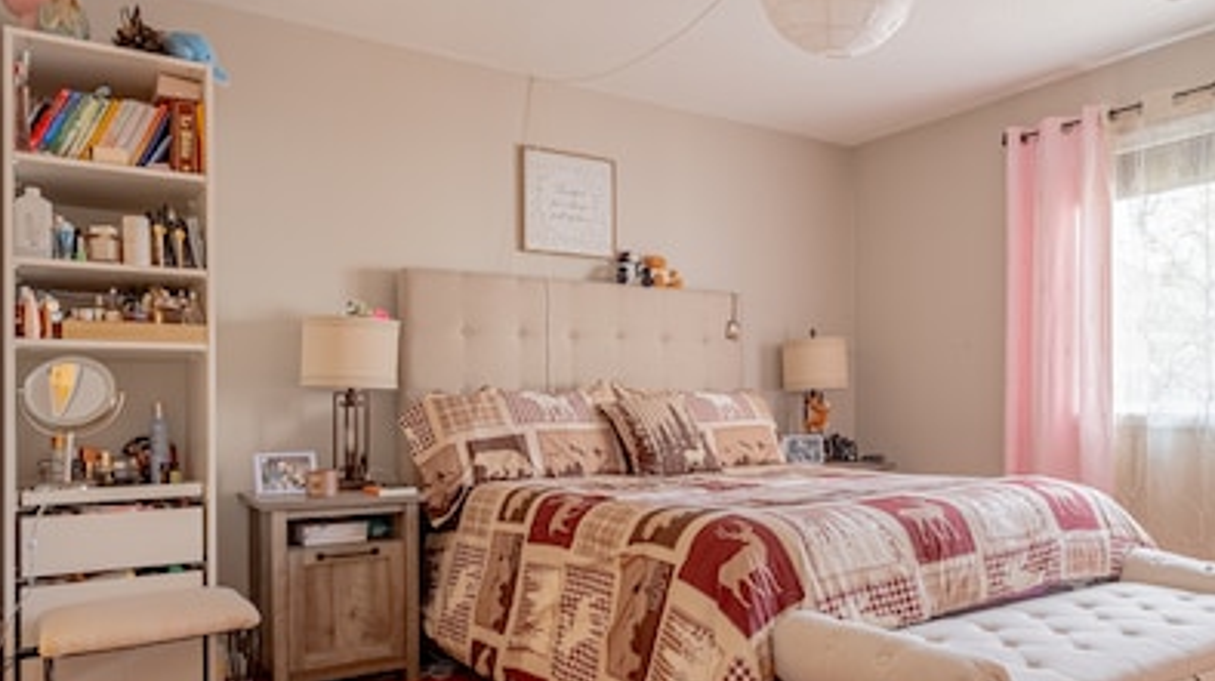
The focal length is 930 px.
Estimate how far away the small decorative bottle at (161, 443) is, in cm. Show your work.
Endpoints: (160, 402), (159, 484)
Actual size ≈ 26.3 cm
Size in the image = √((160 − 159)² + (484 − 402)²) = 82 px
Distance = focal length × actual size / size in the image = 930 × 26.3 / 82 = 298.3 cm
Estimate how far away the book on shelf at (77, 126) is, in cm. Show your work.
Endpoints: (94, 95), (67, 157)
Actual size ≈ 19.9 cm
Size in the image = √((94 − 67)² + (157 − 95)²) = 68 px
Distance = focal length × actual size / size in the image = 930 × 19.9 / 68 = 272.2 cm
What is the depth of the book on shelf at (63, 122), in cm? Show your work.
Endpoints: (76, 90), (50, 153)
Actual size ≈ 19.7 cm
Size in the image = √((76 − 50)² + (153 − 90)²) = 68 px
Distance = focal length × actual size / size in the image = 930 × 19.7 / 68 = 269.4 cm
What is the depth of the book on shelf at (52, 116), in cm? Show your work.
Endpoints: (65, 89), (33, 150)
Actual size ≈ 19.9 cm
Size in the image = √((65 − 33)² + (150 − 89)²) = 69 px
Distance = focal length × actual size / size in the image = 930 × 19.9 / 69 = 268.2 cm
